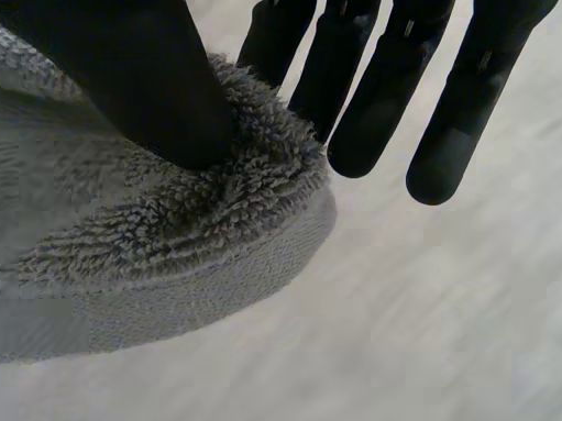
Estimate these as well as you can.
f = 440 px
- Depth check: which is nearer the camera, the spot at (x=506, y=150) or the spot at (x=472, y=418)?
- The spot at (x=472, y=418)
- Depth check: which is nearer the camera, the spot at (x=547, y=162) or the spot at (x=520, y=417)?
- The spot at (x=520, y=417)
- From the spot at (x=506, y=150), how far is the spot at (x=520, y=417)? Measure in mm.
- About 333 millimeters
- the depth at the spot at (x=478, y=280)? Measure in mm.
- About 528 millimeters
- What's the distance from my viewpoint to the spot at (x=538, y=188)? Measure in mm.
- About 571 millimeters
